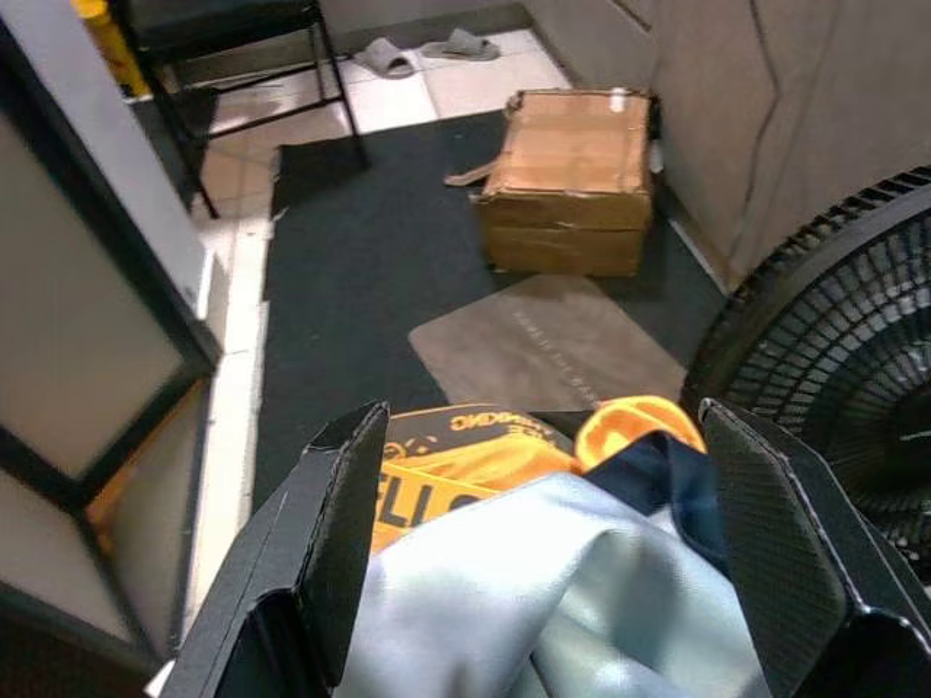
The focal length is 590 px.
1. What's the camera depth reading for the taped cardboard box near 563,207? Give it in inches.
37.8
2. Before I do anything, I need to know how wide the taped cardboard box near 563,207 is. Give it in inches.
10.5
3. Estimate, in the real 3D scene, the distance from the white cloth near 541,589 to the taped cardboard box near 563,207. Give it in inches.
34.7
